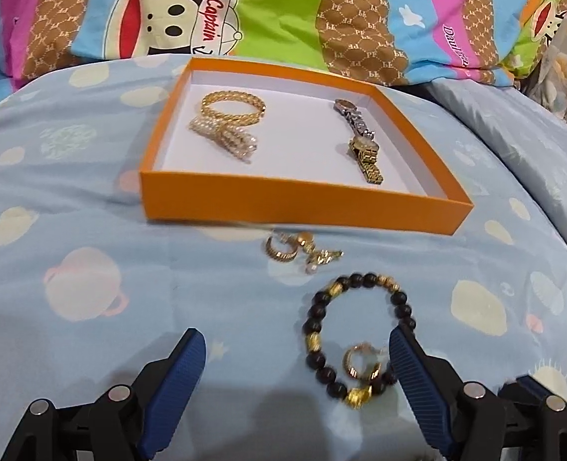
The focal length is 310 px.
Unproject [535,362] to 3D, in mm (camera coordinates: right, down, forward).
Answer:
(167, 85, 139)

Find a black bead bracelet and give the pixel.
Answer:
[358,331]

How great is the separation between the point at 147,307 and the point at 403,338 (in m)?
0.109

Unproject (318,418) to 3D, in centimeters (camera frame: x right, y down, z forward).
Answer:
(1.4, 7.6, 10.8)

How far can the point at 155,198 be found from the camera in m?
0.146

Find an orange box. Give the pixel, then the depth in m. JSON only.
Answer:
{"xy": [295, 203], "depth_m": 0.162}

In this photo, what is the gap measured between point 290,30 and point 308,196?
0.417 metres

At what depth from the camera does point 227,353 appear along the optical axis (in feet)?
0.398

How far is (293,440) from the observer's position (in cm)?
10.0

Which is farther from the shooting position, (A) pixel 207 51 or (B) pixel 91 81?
(A) pixel 207 51

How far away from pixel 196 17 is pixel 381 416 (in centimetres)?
51.7

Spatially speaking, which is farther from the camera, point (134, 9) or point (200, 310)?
point (134, 9)

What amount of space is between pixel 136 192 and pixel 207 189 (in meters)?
0.059

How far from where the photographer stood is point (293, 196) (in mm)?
158

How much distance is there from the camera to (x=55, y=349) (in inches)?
4.00

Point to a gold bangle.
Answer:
(232, 108)

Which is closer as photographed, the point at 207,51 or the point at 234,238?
the point at 234,238

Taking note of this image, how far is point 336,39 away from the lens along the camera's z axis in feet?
1.417

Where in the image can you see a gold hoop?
(360, 358)

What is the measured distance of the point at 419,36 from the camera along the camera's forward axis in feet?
1.572

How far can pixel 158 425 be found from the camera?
0.065 meters
